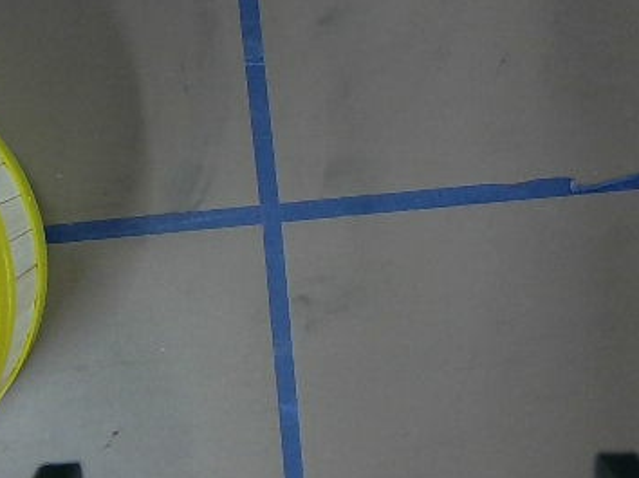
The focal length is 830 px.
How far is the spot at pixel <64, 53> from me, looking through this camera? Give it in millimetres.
The spot at pixel <64, 53> sits about 406 millimetres away.

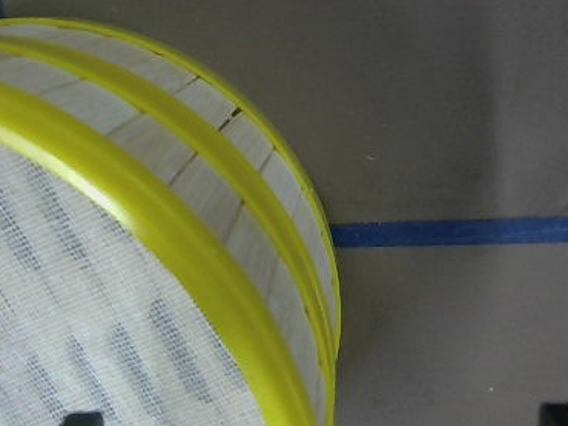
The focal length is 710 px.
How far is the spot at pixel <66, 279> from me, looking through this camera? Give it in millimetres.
The spot at pixel <66, 279> sits about 186 millimetres away.

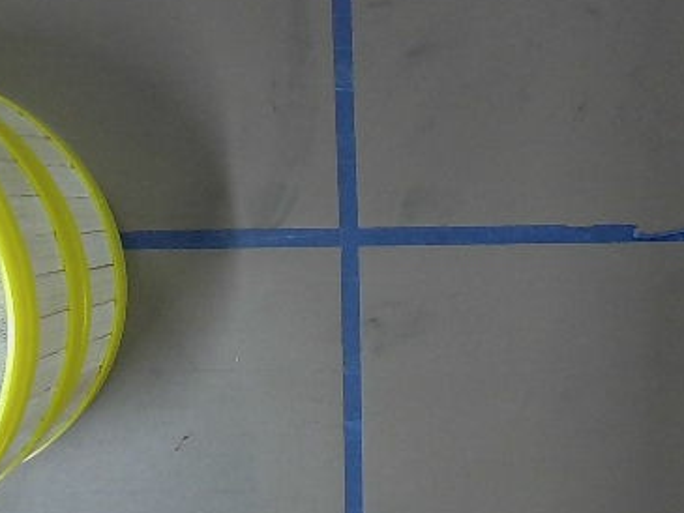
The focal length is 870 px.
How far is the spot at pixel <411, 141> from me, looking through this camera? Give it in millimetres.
The spot at pixel <411, 141> sits about 458 millimetres away.

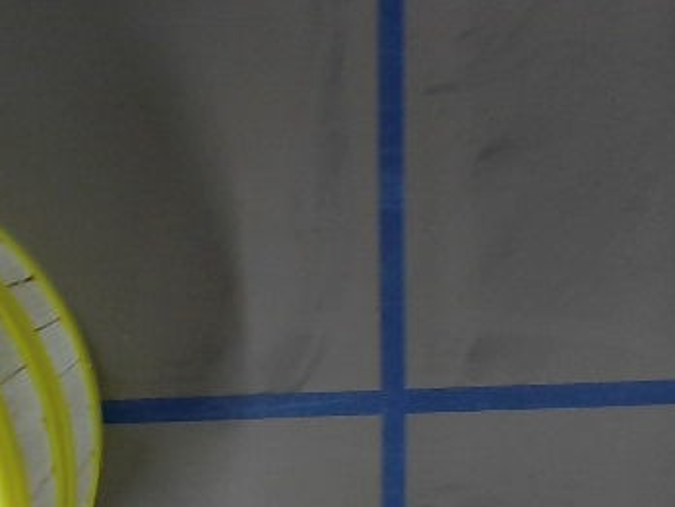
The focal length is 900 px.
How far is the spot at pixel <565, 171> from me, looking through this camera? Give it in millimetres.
The spot at pixel <565, 171> sits about 354 millimetres away.

